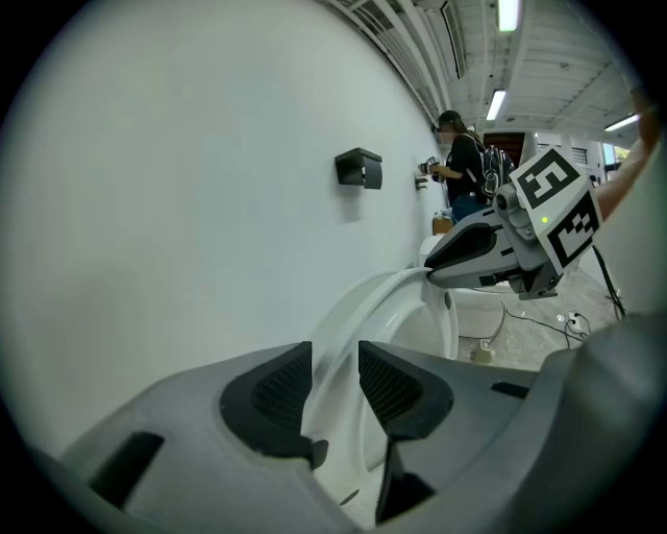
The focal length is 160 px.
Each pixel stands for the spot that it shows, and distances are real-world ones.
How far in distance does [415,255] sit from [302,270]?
119.0cm

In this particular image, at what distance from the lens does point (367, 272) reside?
70.6 cm

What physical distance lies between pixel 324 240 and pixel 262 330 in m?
0.317

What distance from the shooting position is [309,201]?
1.433 ft

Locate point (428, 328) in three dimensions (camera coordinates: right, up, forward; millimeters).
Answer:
(121, -78, 171)

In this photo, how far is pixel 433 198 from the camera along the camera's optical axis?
1.878m

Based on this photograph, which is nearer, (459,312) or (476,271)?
(476,271)

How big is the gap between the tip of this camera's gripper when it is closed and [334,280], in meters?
0.434

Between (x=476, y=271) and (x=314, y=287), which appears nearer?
(x=476, y=271)

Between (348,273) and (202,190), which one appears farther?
(348,273)

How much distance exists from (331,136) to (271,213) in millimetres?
383

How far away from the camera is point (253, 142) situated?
29.7 centimetres

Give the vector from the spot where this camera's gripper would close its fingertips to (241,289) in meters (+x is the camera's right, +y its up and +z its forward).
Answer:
(-0.212, 0.001, 0.214)

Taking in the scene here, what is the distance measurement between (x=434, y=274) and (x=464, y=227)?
78 millimetres

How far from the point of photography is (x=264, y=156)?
0.323 meters

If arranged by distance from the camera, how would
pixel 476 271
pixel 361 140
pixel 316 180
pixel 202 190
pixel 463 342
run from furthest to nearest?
pixel 463 342
pixel 361 140
pixel 316 180
pixel 202 190
pixel 476 271

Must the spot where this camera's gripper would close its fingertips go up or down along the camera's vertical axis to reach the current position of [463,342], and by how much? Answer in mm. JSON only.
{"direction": "down", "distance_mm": 467}

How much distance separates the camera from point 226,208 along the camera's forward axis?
0.284m

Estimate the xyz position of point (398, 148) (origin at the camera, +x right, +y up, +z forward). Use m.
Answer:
(0.473, 0.836, 0.921)

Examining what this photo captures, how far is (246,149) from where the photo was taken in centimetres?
28.9

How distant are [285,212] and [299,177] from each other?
4.52 inches

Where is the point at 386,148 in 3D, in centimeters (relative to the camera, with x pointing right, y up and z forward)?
(31.9, 69.4, 77.9)

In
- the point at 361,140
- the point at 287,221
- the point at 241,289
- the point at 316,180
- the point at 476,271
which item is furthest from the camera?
the point at 361,140

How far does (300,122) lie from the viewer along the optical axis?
0.375 metres

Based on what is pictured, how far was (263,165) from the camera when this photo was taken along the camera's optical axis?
0.325 m

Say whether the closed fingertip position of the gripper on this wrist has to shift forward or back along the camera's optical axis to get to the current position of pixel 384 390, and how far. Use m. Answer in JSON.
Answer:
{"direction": "back", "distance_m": 0.040}

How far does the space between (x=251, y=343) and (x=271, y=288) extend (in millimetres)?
148
